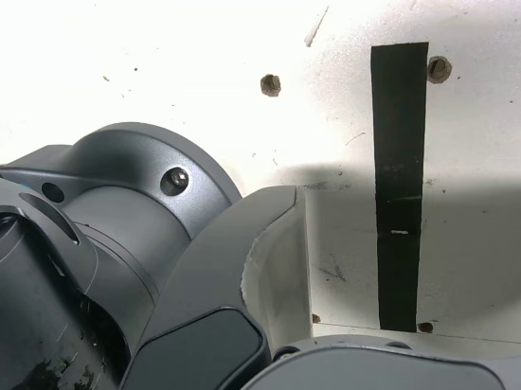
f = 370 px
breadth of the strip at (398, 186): 2.0 cm.
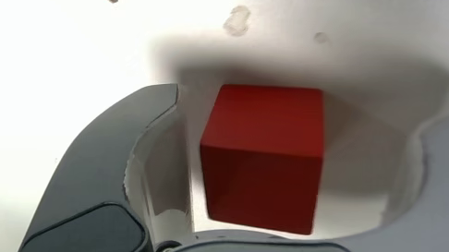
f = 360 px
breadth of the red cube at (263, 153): 3.8 cm.
